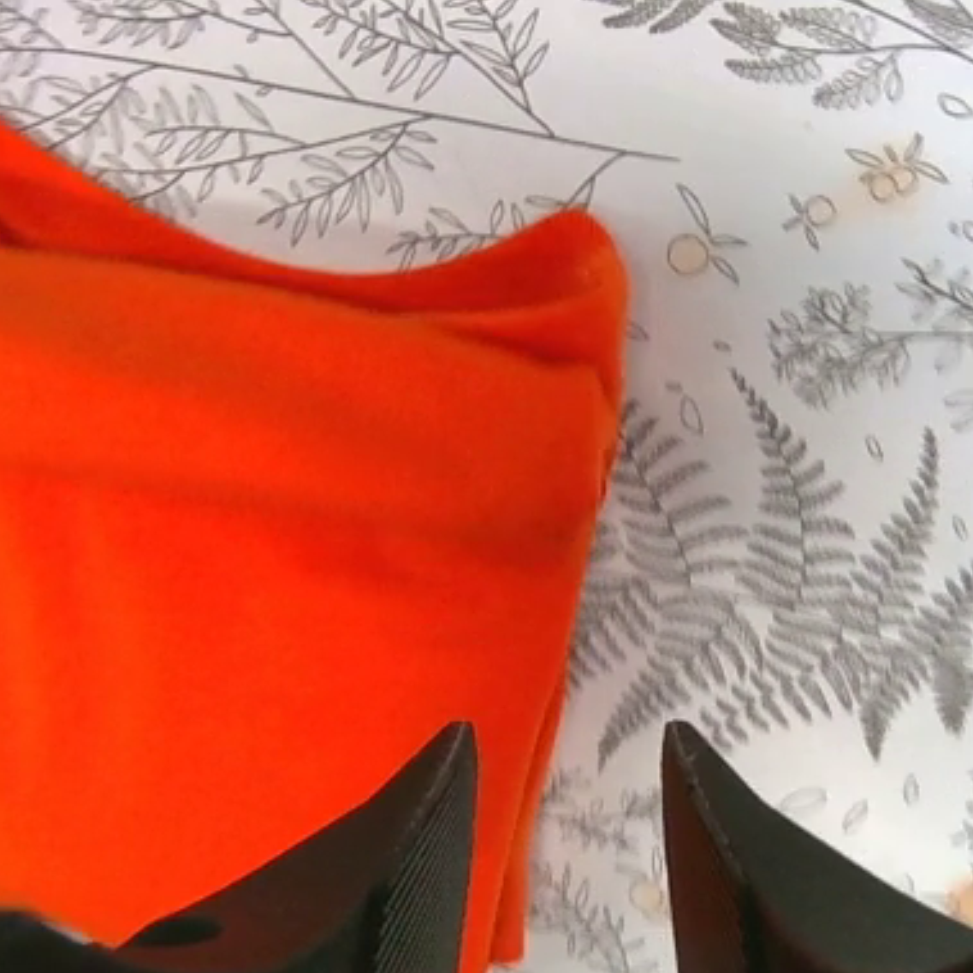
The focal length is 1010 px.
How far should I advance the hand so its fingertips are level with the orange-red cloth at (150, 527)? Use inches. about 2.8 inches
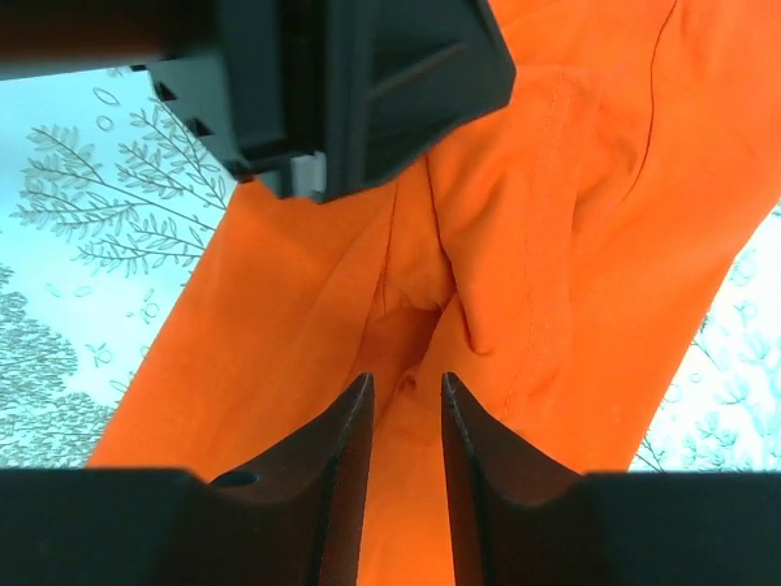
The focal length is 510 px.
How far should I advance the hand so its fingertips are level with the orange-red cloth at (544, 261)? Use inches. about 2.8 inches
